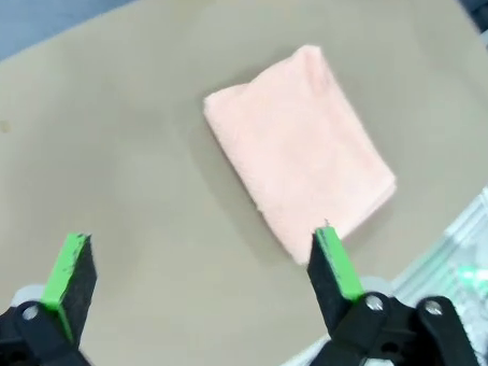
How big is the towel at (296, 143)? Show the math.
Physical span ≈ 24.3 cm
Edge pixels: (258, 77), (348, 232)
Apparent span = √((348 − 258)² + (232 − 77)²) = 179 px
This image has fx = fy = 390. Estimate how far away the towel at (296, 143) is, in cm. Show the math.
Distance = focal length × physical span ÷ apparent span = 390 × 24.3 ÷ 179 = 52.9 cm
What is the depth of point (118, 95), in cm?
55.9
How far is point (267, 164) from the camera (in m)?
0.496
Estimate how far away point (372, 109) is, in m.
0.616
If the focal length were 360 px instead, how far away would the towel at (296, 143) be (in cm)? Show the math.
Distance = focal length × physical span ÷ apparent span = 360 × 24.3 ÷ 179 = 48.9 cm
